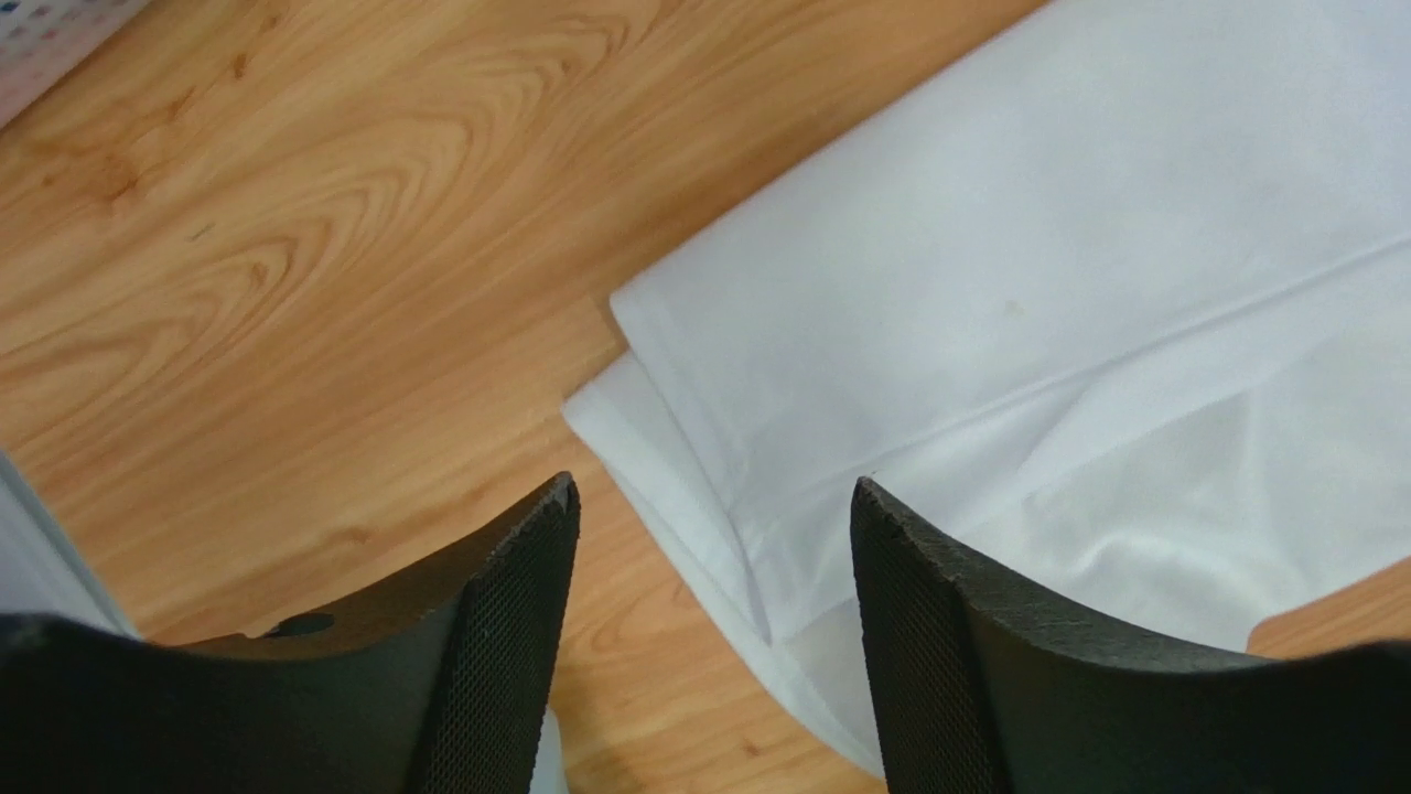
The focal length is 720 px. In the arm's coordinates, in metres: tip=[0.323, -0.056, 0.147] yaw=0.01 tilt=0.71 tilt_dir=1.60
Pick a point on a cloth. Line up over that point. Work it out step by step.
Cloth: at (1045, 312)
Going straight down, the gripper lands at: (723, 394)
Gap right in the image ≈ 0.127 m
Gap up in the image ≈ 0.034 m
Image right, in the arm's axes = (cos(yaw), sin(yaw)) = (cos(0.01), sin(0.01)) = (1.000, 0.010)
Image up, in the arm's axes = (-sin(yaw), cos(yaw)) = (-0.010, 1.000)
Move = gap right · image right + gap up · image up = 0.127 · (1.000, 0.010) + 0.034 · (-0.010, 1.000) = (0.127, 0.035) m
Goal = tip + move = (0.323, -0.056) + (0.127, 0.035) = (0.450, -0.021) m
Length of the move = √(0.127² + 0.035²) = 0.132 m
Lined up before the move (within 0.02 m)? 0.132 ≥ 0.02, so no
